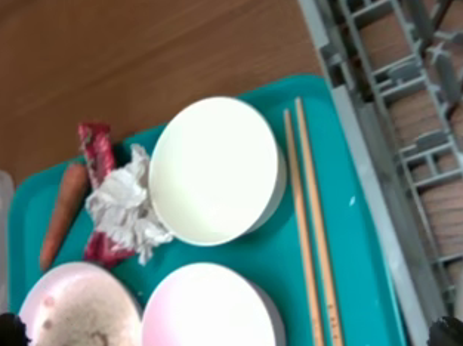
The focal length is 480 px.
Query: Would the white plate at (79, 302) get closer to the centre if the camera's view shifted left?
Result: yes
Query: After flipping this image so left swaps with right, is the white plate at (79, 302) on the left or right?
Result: right
